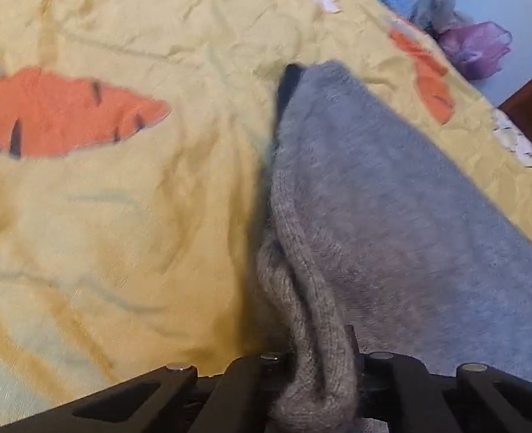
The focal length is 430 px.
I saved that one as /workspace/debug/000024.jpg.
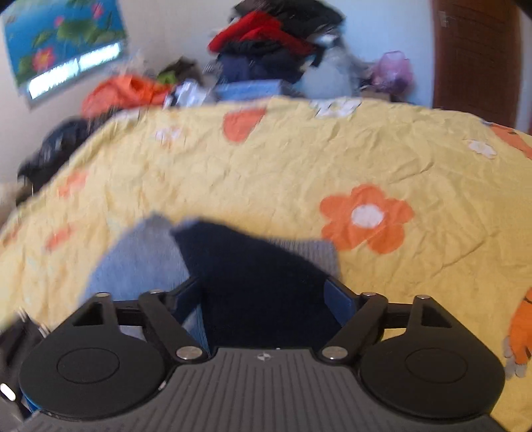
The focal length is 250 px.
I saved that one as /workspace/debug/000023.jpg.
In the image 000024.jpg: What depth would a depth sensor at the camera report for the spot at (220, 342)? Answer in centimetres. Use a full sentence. Relative to the camera, the spot at (220, 342) sits at a depth of 14.2 centimeters.
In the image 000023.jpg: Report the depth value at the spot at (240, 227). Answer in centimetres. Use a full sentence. The distance between the lens and the spot at (240, 227) is 24.9 centimeters.
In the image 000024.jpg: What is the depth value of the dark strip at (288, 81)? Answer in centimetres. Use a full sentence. In camera coordinates, the dark strip at (288, 81) has a depth of 24.8 centimeters.
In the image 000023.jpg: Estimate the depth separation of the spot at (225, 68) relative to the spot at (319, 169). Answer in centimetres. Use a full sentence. Taking the spot at (319, 169) as the reference, the spot at (225, 68) is farther away by 103.0 centimeters.
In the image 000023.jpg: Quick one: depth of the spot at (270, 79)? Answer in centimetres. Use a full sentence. The range from the camera to the spot at (270, 79) is 133.5 centimeters.
